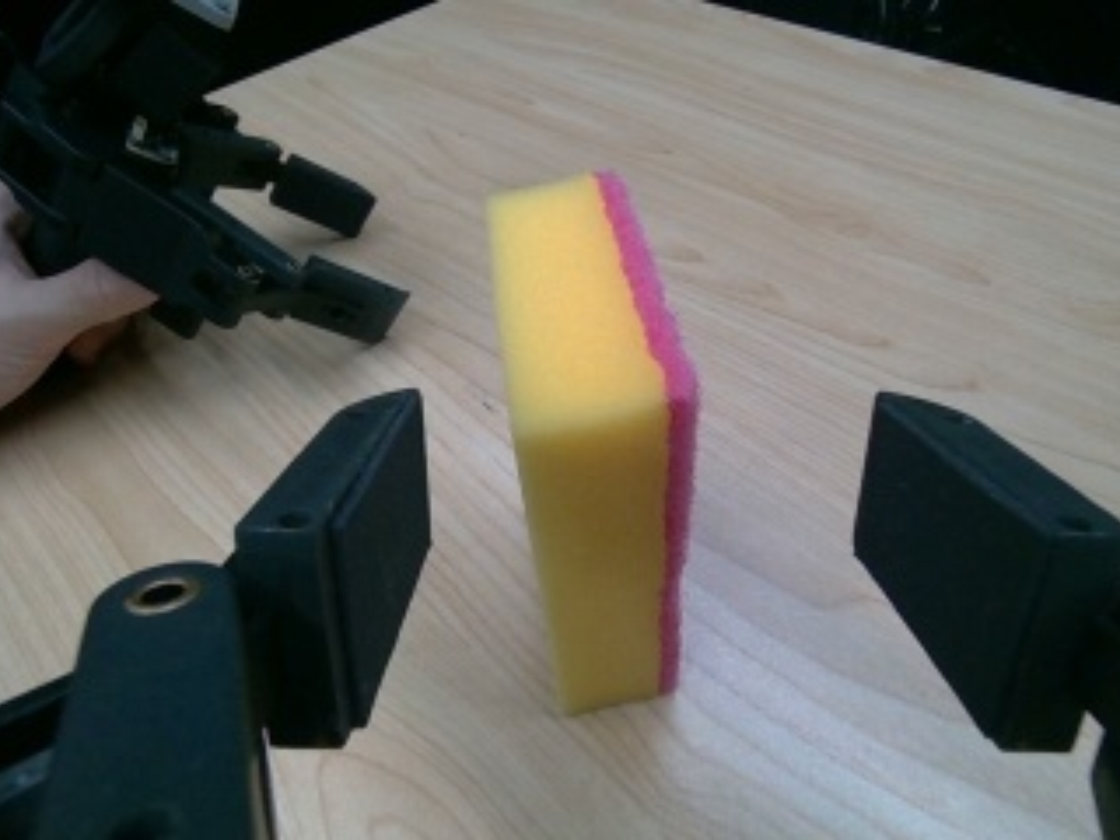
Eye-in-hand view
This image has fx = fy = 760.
### How long is it, the sponge?
A) 0.076 meters
B) 0.121 meters
B) 0.121 meters

### What width must the gripper clear to close on the sponge?
A) 0.004 meters
B) 0.014 meters
C) 0.027 meters
D) 0.007 meters
C) 0.027 meters

### Tell me the distance from the camera to the sponge.
A) 0.176 meters
B) 0.074 meters
C) 0.114 meters
C) 0.114 meters

